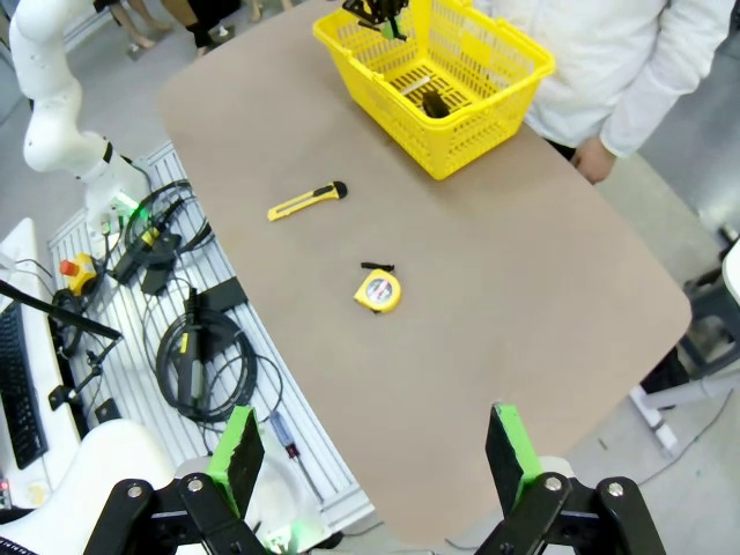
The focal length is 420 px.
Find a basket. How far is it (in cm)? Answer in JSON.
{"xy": [434, 69], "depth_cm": 78.2}
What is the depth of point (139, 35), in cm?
251.6
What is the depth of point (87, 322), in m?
0.653
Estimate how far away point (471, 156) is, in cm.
66.4
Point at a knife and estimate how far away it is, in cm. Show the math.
Location: (306, 202)
Opposite edges: (267, 214), (346, 187)
Span in pixels = √((346 - 267)² + (214 - 187)²) = 83 px
Real span ≈ 14.5 cm
Distance from the camera = focal length · real span / span in pixels = 420 · 14.5 / 83 = 73.4 cm
